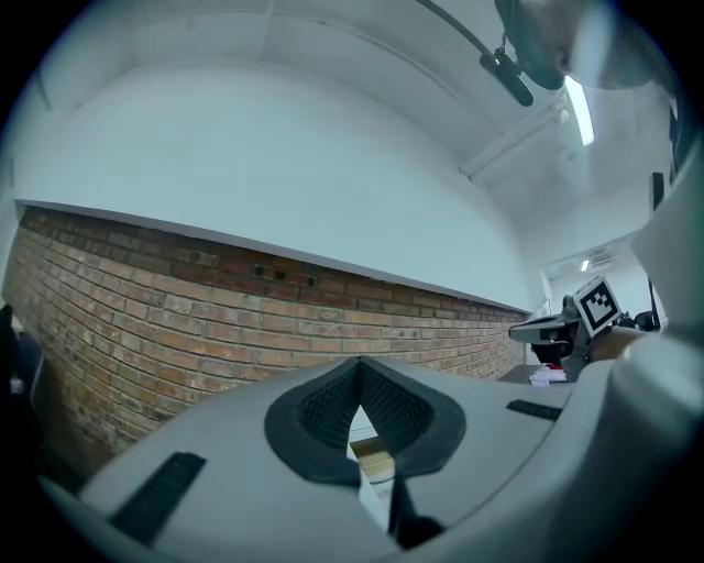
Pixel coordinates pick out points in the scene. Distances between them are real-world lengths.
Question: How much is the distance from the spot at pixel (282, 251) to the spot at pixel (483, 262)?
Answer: 1378 millimetres.

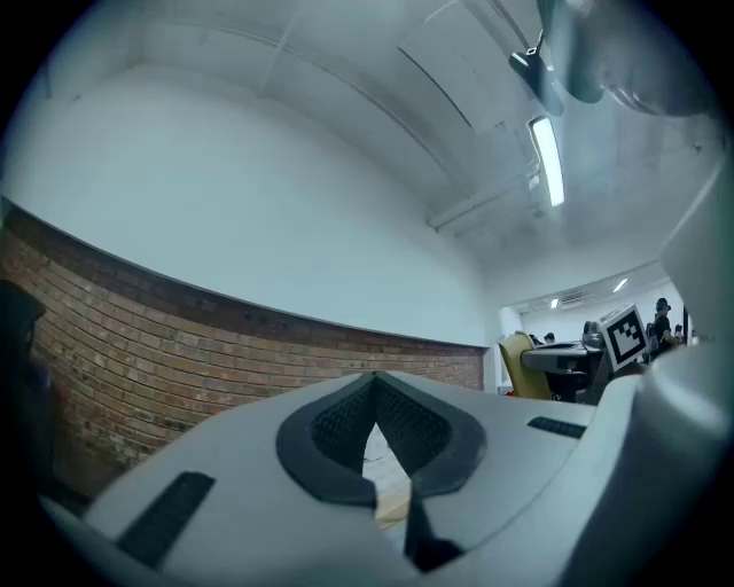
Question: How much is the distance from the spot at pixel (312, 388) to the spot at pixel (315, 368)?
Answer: 977 millimetres.

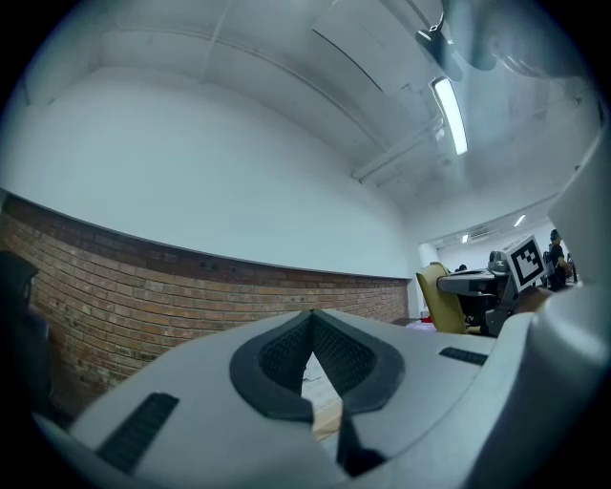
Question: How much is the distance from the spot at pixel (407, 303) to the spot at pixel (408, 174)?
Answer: 2631 millimetres.

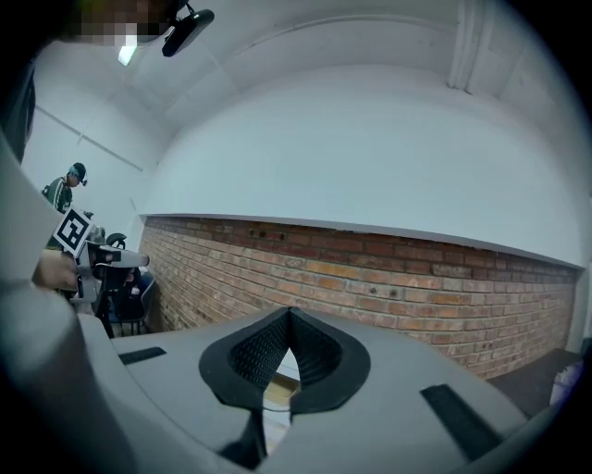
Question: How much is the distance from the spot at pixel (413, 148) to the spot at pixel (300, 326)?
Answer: 805 millimetres.

